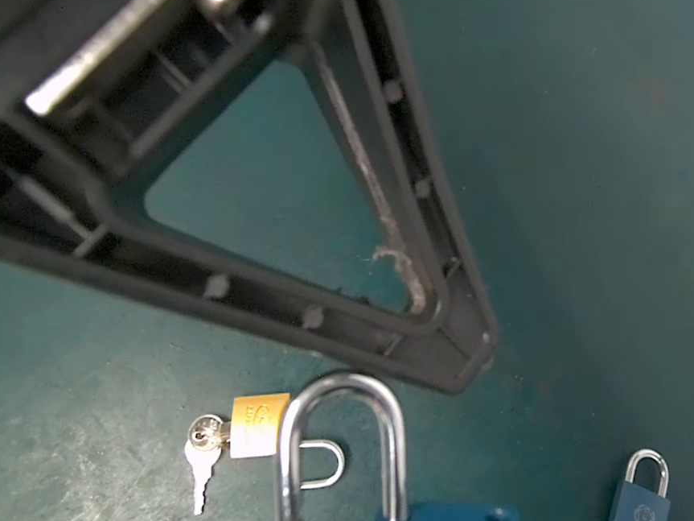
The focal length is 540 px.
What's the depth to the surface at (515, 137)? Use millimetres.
301 mm

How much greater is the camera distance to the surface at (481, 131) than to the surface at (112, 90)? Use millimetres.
234 mm

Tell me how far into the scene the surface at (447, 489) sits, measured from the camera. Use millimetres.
242 mm

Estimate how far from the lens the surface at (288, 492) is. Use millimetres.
96 mm

